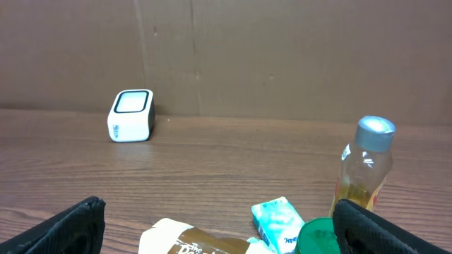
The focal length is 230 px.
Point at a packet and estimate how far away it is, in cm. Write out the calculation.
Position in the image: (278, 221)
Edge pixels: (261, 235), (299, 216)
Size in the image = sqrt((299 - 261)**2 + (235 - 216)**2) = 42 px
Physical size ~ 5.4 cm
Depth = focal length * physical size / size in the image = 230 * 5.4 / 42 = 29.6 cm
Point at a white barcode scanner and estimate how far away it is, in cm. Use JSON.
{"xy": [131, 119], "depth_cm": 50.2}
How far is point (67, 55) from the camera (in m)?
0.645
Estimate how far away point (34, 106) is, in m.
0.744
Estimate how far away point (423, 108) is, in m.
0.547
